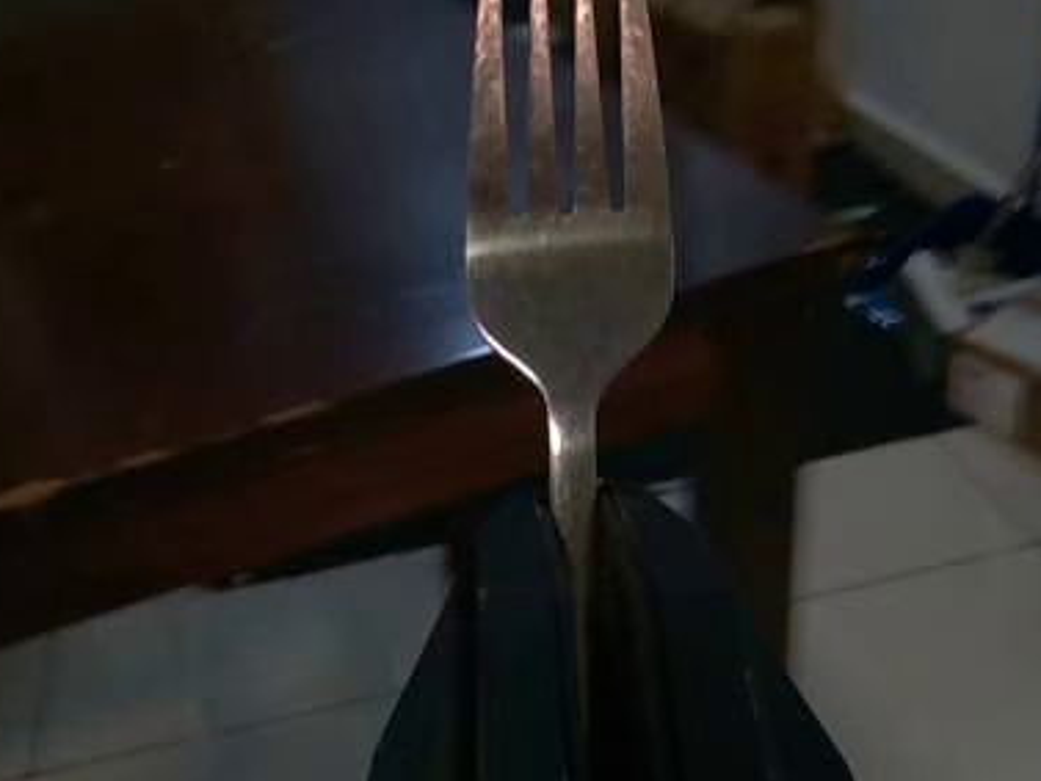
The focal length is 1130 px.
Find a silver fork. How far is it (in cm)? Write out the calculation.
Position in the image: (570, 277)
Endpoints: (468, 275), (672, 275)
Size in pixels = 672 − 468 = 204 px
Real size ≈ 2.2 cm
Distance = focal length × real size ÷ size in pixels = 1130 × 2.2 ÷ 204 = 12.2 cm
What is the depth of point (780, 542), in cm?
53.6
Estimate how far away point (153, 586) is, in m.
0.420
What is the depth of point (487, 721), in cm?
7.4
